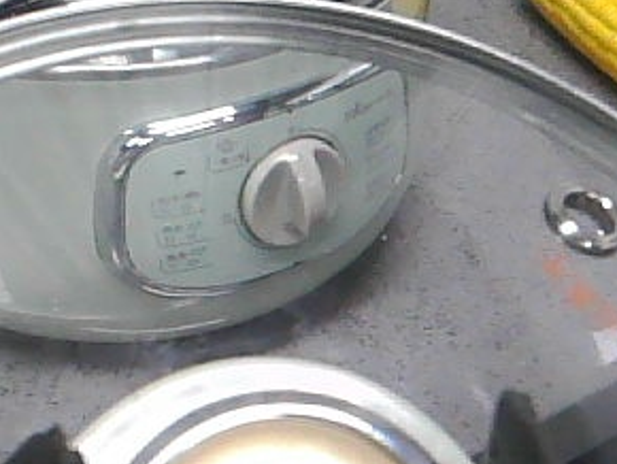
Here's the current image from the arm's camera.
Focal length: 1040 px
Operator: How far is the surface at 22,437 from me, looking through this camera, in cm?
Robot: Around 37.4 centimetres.
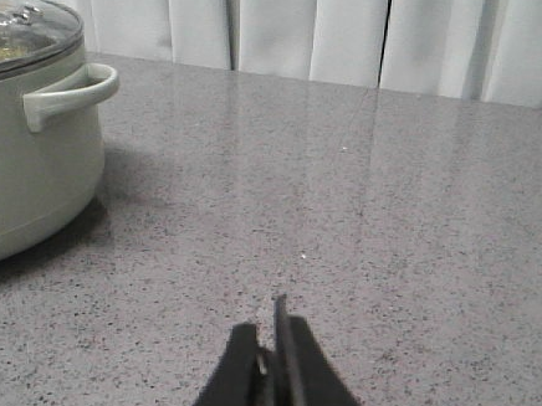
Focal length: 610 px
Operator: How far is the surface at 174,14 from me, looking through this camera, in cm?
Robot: Around 81.7 centimetres.
